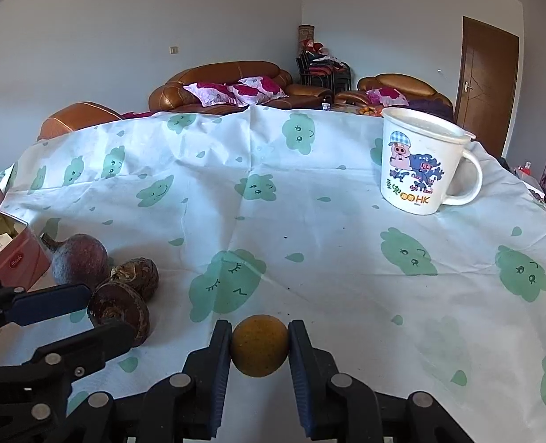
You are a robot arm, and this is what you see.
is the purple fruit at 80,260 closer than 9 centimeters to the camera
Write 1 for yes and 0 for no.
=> 0
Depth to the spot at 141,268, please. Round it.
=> 17 centimeters or so.
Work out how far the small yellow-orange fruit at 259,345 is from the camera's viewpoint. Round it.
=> Around 10 centimeters.
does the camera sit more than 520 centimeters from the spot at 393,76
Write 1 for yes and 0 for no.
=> 0
